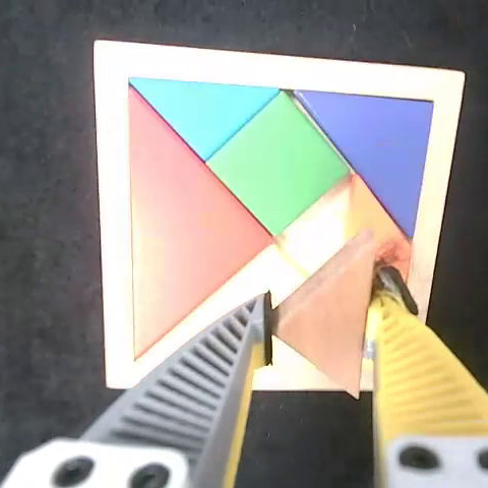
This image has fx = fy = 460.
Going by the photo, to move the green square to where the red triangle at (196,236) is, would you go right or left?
left
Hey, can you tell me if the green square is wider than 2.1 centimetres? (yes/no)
yes
